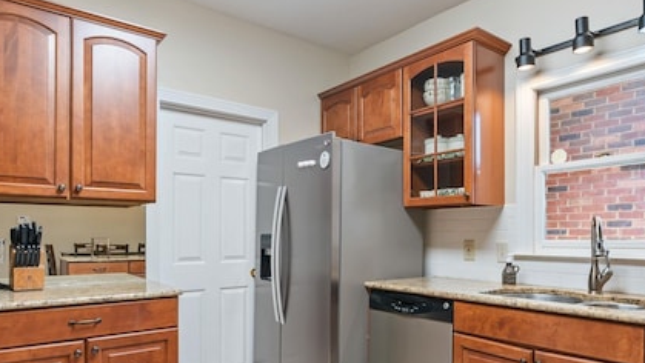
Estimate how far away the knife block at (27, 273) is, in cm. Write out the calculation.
Edges: (16, 248), (16, 291)
Physical size ≈ 20.2 cm
Size in the image = 291 − 248 = 43 px
Focal length ≈ 470 px
Depth = focal length × physical size ÷ size in the image = 470 × 20.2 ÷ 43 = 220.8 cm
